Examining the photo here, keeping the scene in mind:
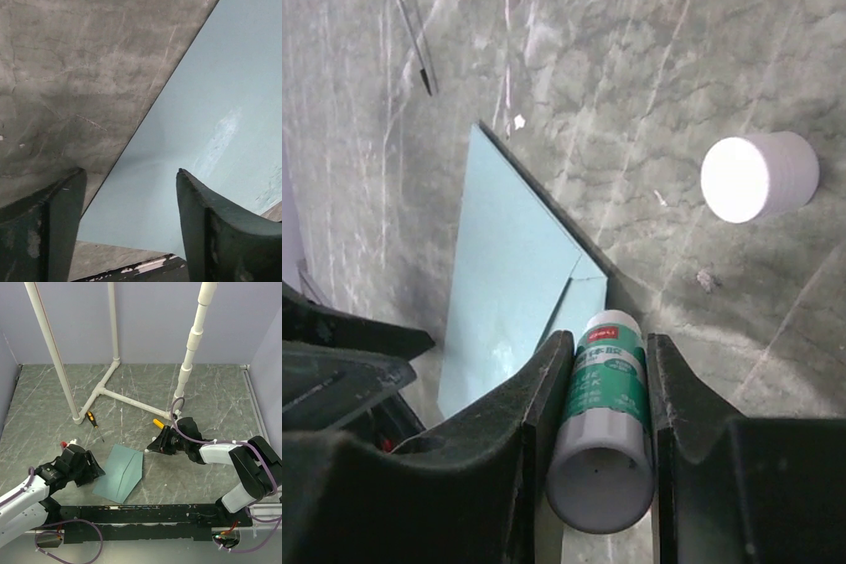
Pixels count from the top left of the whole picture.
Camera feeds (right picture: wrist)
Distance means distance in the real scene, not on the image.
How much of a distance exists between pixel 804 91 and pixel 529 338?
0.566 ft

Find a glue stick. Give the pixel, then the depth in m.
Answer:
[602,415], 0.101 m

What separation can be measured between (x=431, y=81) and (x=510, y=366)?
0.15 metres

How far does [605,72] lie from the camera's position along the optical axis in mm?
176

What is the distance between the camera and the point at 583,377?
11.9 cm

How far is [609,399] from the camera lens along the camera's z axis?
0.11 meters

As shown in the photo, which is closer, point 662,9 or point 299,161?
point 662,9

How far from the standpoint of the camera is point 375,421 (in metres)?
0.49

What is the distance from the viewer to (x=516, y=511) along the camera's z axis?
2.83 inches

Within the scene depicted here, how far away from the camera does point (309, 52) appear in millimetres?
475

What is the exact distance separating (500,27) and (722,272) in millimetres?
142

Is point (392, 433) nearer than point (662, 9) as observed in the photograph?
No

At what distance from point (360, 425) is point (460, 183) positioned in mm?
289

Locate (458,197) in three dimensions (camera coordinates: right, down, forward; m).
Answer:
(-0.054, -0.045, 0.293)

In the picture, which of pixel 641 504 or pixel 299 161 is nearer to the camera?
pixel 641 504

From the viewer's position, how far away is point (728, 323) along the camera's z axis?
0.510 feet

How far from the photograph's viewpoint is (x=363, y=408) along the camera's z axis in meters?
0.31

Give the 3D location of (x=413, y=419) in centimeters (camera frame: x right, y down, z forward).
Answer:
(-12.1, 11.3, 46.2)

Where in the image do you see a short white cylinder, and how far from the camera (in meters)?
(758, 178), 0.112 meters
